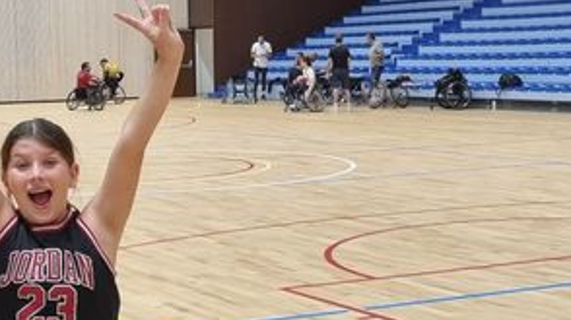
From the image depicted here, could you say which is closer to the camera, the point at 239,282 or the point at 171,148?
the point at 239,282

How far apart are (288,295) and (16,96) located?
20294 millimetres

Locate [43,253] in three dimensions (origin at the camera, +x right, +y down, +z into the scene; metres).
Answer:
(-0.48, 0.18, 2.28)

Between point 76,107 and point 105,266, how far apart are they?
807 inches

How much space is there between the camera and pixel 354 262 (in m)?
6.38

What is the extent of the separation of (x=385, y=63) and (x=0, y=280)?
2099 cm

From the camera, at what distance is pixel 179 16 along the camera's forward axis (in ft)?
88.4

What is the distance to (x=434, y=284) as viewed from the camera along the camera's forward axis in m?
5.79

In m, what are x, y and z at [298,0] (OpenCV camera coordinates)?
(0.28, -3.65, 27.06)

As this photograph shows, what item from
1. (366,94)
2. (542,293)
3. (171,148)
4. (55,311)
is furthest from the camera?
(366,94)

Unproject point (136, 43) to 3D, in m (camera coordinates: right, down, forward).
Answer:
(-3.37, -2.65, 26.47)

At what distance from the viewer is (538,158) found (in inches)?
473

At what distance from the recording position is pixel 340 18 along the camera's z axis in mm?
27664

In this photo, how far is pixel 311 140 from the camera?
570 inches

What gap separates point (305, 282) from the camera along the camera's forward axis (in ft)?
19.2

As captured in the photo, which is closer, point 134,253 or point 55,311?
point 55,311

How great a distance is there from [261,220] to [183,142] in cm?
661

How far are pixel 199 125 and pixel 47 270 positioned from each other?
1537 cm

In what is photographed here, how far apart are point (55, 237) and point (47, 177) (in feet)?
0.42

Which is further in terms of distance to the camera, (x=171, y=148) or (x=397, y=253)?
(x=171, y=148)

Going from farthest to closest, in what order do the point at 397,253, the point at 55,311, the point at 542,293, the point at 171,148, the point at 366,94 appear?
1. the point at 366,94
2. the point at 171,148
3. the point at 397,253
4. the point at 542,293
5. the point at 55,311

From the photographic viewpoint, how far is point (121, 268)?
246 inches

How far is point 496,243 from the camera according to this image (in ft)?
22.9
